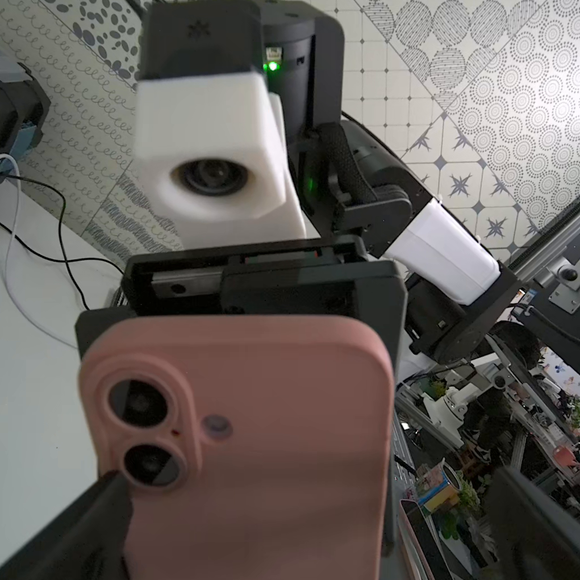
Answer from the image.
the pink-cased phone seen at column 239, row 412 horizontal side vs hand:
Left
